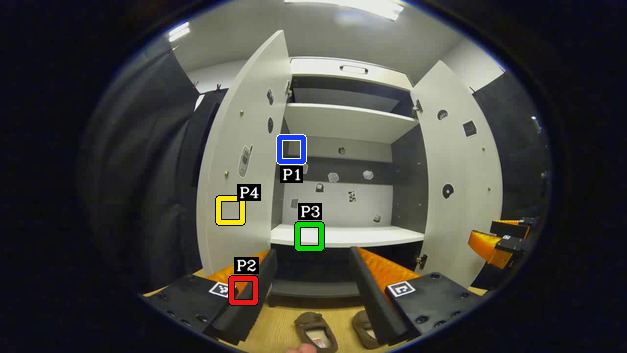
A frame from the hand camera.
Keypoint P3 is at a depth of 49 cm.
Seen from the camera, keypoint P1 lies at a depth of 76 cm.
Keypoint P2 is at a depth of 7 cm.
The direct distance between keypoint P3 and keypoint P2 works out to 44 cm.
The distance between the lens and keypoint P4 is 21 cm.
